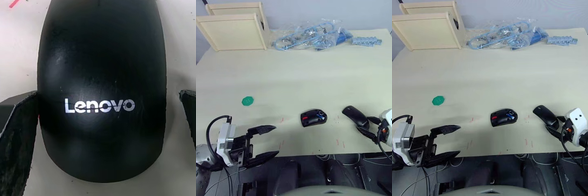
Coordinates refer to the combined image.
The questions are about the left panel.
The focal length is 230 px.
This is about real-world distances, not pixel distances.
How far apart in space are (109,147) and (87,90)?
0.023 m

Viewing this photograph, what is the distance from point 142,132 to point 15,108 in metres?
0.047

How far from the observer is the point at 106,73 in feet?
0.288

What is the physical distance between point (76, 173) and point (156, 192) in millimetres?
32

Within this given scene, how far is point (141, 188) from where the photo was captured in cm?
9.5

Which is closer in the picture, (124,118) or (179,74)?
(124,118)

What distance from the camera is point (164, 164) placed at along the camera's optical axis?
3.83 inches

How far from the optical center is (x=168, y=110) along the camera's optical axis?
10.6cm

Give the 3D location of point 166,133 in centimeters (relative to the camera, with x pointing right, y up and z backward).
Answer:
(3.0, -1.5, -10.3)

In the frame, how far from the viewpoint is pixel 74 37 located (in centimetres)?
9.5

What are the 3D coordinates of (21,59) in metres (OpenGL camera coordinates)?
(-0.041, 0.021, -0.121)

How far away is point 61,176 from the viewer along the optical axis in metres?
0.099

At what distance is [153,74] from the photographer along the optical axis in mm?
91

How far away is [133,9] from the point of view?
103 mm

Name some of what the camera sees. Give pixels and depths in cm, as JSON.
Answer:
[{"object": "glossy black curved mouse cover", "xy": [101, 71], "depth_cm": 8.8}]

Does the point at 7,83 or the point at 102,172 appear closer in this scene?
the point at 102,172

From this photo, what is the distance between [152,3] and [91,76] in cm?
5.3
